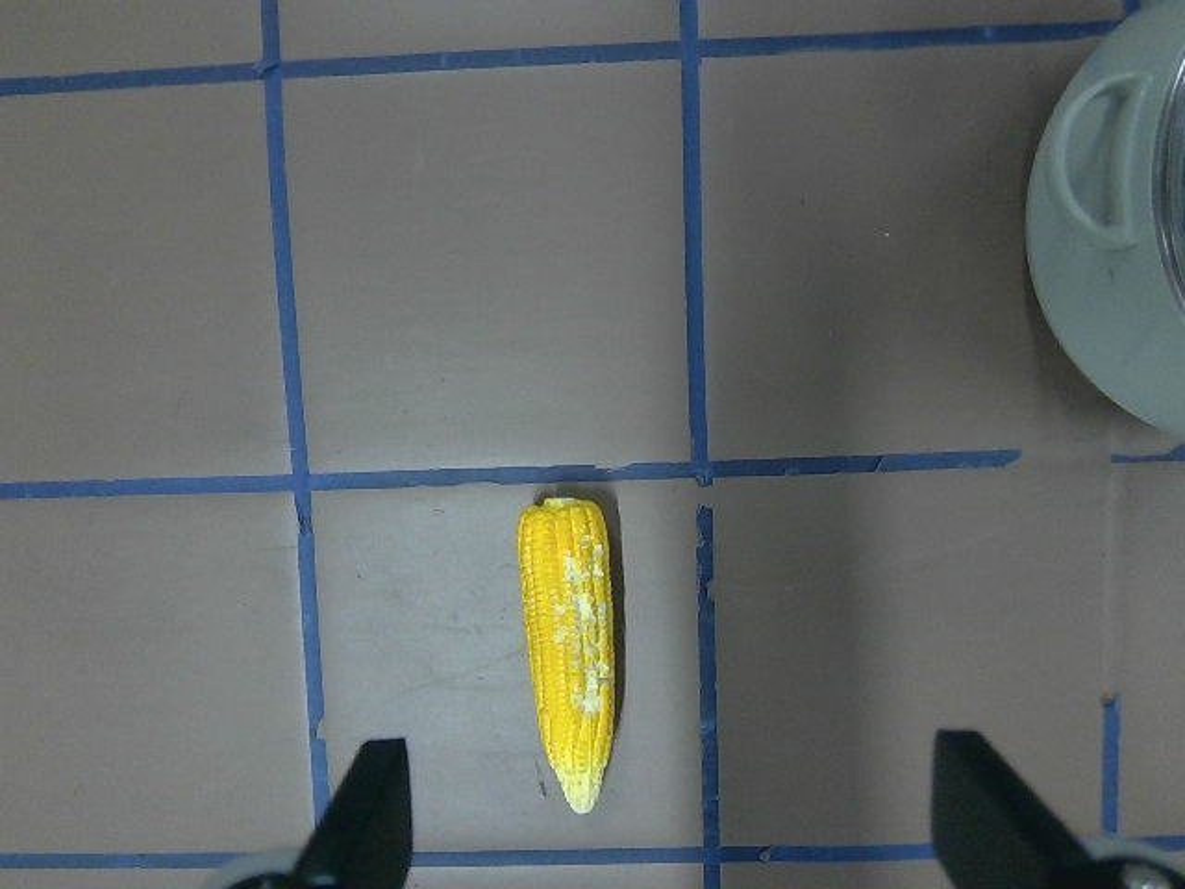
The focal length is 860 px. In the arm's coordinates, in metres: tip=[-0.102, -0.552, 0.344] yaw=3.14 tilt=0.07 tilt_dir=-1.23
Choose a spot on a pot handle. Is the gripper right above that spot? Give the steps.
Pot handle: at (1113, 232)
Where the gripper would land: (638, 517)
Error right in the image ≈ 0.206 m
Error up in the image ≈ 0.135 m
Image right, in the arm's axes = (cos(yaw), sin(yaw)) = (cos(3.14), sin(3.14)) = (-1.000, 0.002)
Image up, in the arm's axes = (-sin(yaw), cos(yaw)) = (-0.002, -1.000)
Move = error right × image right + error up × image up = 0.206 × (-1.000, 0.002) + 0.135 × (-0.002, -1.000) = (-0.206, -0.135) m
Target = tip + move = (-0.102, -0.552) + (-0.206, -0.135) = (-0.308, -0.687) m
Length of the move = √((-0.206)² + (-0.135)²) = 0.246 m
Lined up (within 0.02 m)? 0.246 ≥ 0.02, so no
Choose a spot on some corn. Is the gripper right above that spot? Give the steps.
Corn: at (561, 532)
Where the gripper would land: (638, 517)
Error right in the image ≈ -0.042 m
Error up in the image ≈ -0.002 m
Image right, in the arm's axes = (cos(yaw), sin(yaw)) = (cos(3.14), sin(3.14)) = (-1.000, 0.002)
Image up, in the arm's axes = (-sin(yaw), cos(yaw)) = (-0.002, -1.000)
Move = error right × image right + error up × image up = -0.042 × (-1.000, 0.002) + (-0.002) × (-0.002, -1.000) = (0.042, 0.002) m
Target = tip + move = (-0.102, -0.552) + (0.042, 0.002) = (-0.060, -0.550) m
Length of the move = √(0.042² + 0.002²) = 0.042 m
Lined up (within 0.02 m)? 0.042 ≥ 0.02, so no
